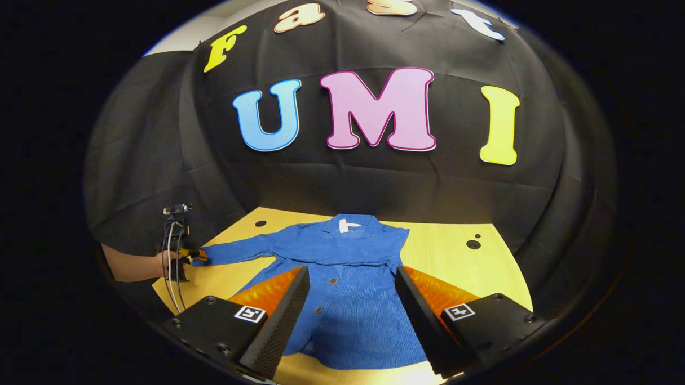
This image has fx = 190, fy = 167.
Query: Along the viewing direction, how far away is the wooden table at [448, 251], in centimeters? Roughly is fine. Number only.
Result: 48
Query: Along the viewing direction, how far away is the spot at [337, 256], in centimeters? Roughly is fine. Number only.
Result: 50
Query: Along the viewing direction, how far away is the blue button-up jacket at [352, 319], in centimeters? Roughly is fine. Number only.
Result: 29
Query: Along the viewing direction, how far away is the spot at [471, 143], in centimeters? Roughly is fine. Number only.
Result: 44
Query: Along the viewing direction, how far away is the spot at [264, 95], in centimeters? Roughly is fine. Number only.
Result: 54
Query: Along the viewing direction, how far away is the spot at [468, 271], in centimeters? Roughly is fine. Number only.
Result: 38
